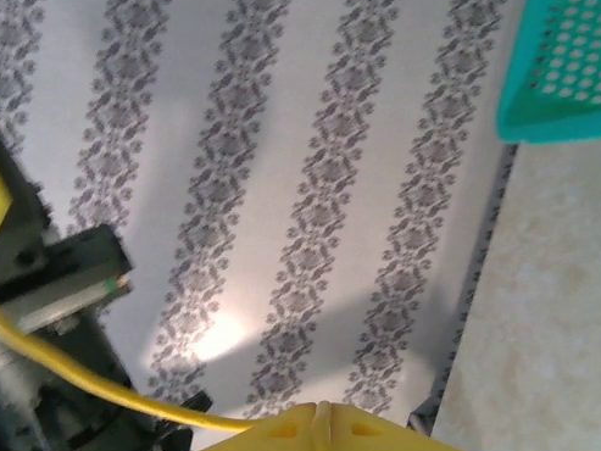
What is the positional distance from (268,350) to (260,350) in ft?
0.038

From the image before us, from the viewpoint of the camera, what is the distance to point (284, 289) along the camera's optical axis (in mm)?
641

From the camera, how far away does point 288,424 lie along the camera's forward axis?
80 millimetres

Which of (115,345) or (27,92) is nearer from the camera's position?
(27,92)

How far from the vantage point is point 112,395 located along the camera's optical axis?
0.191 m

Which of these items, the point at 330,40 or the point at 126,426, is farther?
the point at 330,40

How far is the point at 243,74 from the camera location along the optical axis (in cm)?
60.3

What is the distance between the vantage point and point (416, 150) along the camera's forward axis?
636 mm

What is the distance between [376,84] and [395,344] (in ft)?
1.156

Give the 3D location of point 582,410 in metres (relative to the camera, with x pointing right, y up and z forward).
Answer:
(0.226, -0.148, 0.367)

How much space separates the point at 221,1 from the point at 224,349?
0.439 meters

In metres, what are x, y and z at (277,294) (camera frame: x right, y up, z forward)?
(-0.031, -0.093, 0.641)

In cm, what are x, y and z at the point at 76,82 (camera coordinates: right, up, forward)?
(-26.6, 17.0, 58.5)

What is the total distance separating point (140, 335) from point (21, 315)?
0.494 meters

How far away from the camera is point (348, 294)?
2.135ft

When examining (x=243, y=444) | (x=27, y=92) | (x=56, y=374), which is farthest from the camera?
(x=27, y=92)

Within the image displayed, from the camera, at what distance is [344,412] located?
8.4 centimetres

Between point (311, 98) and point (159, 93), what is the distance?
18.7 centimetres

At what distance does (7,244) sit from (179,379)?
0.528 metres

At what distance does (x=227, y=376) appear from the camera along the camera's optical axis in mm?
648

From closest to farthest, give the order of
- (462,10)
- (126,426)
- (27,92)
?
(126,426)
(27,92)
(462,10)

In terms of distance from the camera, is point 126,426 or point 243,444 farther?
point 126,426

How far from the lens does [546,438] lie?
1.302ft
